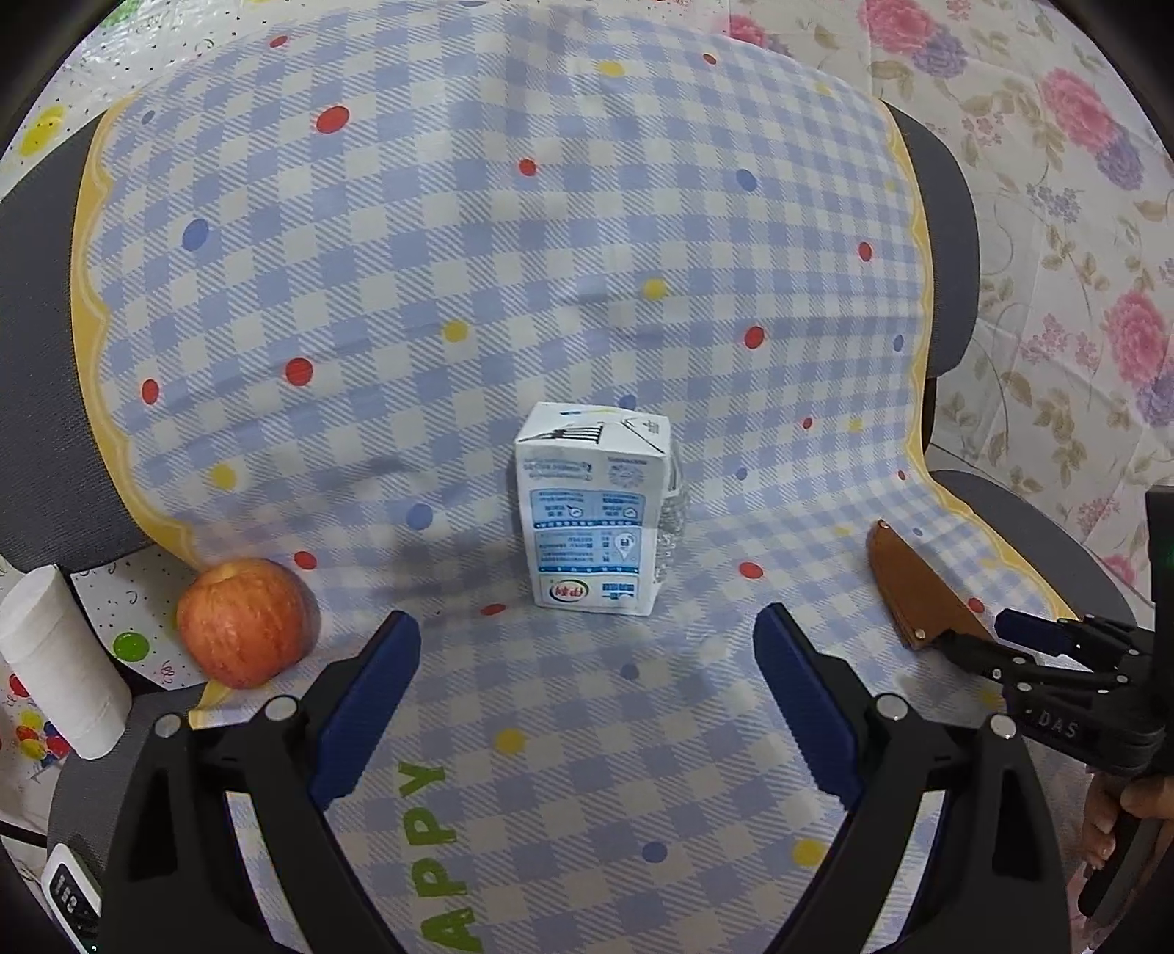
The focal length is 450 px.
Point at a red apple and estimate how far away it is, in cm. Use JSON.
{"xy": [242, 614], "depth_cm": 17.5}
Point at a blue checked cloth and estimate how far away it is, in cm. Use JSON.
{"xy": [536, 203], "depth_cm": 18.0}
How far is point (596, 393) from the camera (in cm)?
24.1
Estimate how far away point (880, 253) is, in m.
0.253
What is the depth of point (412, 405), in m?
0.191
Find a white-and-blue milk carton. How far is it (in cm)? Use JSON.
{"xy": [601, 494], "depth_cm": 20.4}
